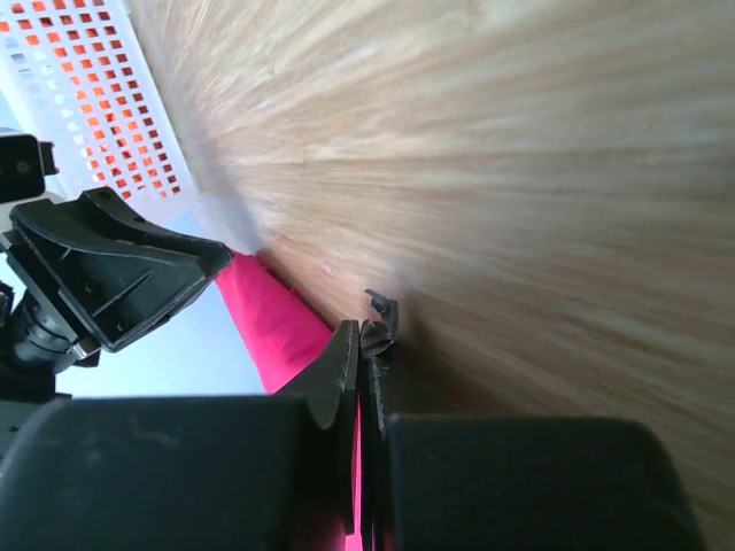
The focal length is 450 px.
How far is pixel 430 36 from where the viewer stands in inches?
2.84

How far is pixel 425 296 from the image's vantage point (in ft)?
0.36

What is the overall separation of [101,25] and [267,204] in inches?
10.16

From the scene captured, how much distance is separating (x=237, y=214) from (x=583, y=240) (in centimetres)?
27.6

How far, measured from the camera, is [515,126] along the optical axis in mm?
64

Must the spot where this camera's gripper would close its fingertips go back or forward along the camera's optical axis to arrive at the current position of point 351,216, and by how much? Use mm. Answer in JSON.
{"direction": "back", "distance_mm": 20}

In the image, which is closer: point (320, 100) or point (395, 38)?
point (395, 38)

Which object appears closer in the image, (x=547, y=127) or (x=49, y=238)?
(x=547, y=127)

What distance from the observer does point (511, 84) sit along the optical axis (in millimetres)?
62

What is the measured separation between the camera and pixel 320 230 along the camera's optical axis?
16.0 cm

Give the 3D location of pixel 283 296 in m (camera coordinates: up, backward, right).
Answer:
(-0.011, -0.231, -0.044)

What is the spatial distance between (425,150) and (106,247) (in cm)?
23.0

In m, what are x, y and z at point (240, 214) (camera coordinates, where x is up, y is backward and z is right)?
(0.040, -0.293, -0.084)

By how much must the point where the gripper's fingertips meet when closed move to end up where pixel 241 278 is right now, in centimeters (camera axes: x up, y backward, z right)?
(1.6, -10.7, -7.0)

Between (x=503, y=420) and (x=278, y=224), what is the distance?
0.19m

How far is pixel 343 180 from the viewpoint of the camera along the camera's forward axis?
125mm

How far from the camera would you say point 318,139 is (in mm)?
129

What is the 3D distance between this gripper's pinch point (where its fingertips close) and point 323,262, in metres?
0.04

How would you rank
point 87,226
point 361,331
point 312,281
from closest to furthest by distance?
point 361,331 → point 312,281 → point 87,226

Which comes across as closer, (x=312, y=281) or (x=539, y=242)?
(x=539, y=242)

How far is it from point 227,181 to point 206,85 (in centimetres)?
6.7

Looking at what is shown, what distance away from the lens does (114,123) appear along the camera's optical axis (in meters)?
0.37

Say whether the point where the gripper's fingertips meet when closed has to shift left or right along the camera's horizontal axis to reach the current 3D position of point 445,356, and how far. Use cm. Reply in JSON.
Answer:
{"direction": "right", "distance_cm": 2.2}

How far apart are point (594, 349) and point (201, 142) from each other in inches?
12.26

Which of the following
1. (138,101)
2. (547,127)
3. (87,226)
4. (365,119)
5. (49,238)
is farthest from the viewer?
(138,101)

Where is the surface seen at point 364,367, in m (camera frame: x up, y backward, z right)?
(-0.022, -0.105, -0.001)

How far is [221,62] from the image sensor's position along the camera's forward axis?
19.0cm
